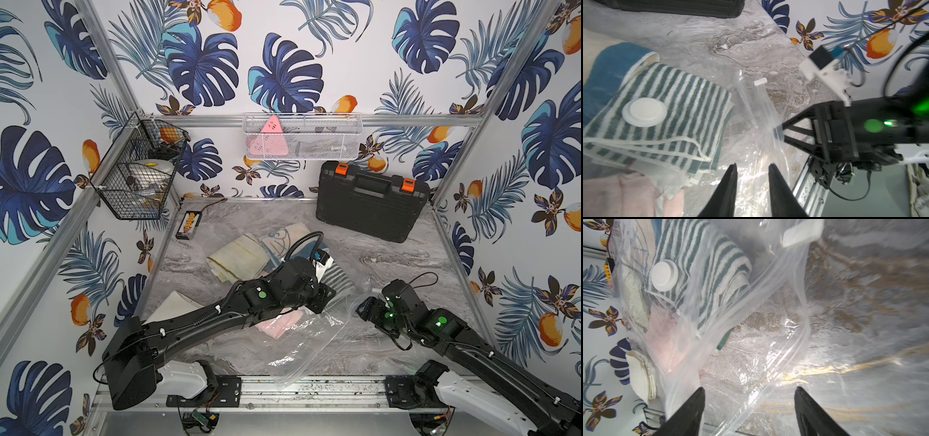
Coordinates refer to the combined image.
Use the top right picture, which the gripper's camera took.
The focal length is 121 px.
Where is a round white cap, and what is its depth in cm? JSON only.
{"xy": [644, 112], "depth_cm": 19.0}
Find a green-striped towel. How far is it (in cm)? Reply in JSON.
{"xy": [672, 97], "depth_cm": 22.8}
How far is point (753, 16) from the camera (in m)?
0.477
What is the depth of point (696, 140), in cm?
22.3
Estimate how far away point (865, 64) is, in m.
0.461
